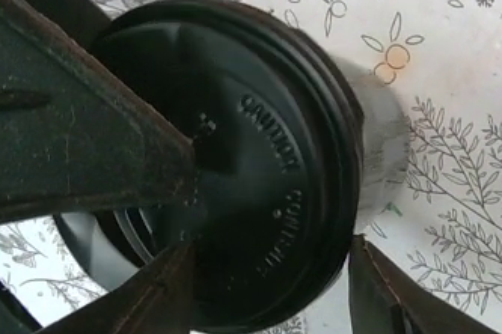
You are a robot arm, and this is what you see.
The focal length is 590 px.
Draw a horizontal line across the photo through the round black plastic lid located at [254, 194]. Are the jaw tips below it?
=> yes
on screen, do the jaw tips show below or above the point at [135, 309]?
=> above
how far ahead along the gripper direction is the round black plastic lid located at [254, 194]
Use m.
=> 0.005 m
